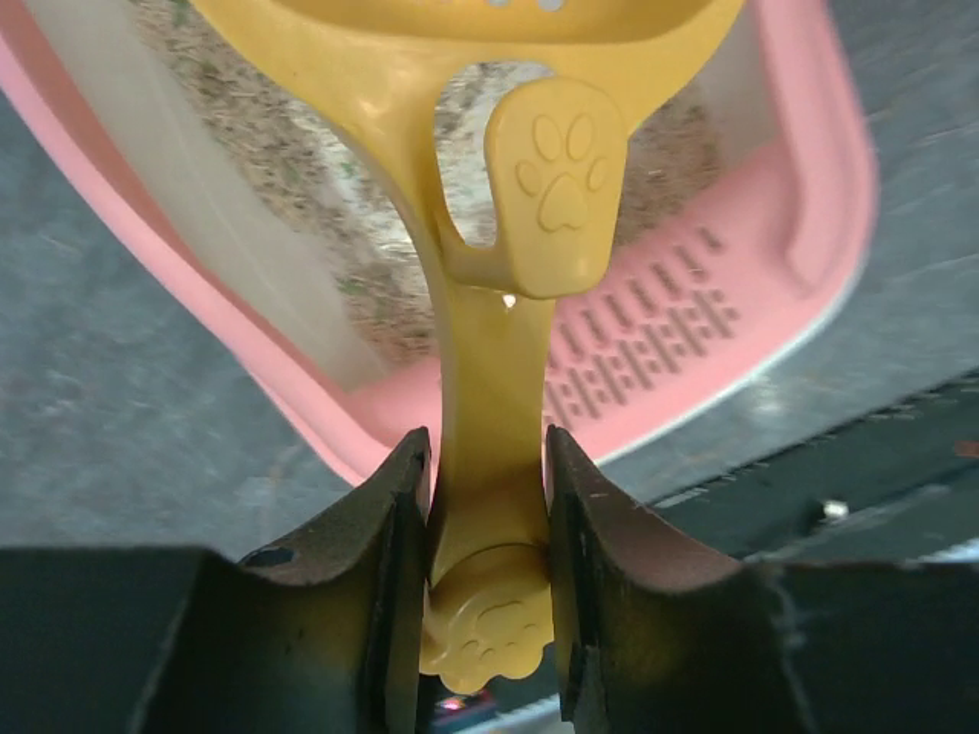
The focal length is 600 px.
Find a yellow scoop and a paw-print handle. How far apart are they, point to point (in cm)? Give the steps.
Yellow scoop: at (372, 61), depth ≈ 8.4 cm
Paw-print handle: at (556, 130), depth ≈ 8.2 cm
Gap in the image plane ≈ 2.8 cm
Depth gap = 8.4 − 8.2 = 0.2 cm
Distance = √(gap in the image plane² + depth gap²) = √(2.8² + 0.2²) = 2.8 cm
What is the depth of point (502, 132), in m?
0.08
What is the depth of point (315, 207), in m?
0.34
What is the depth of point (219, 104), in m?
0.31
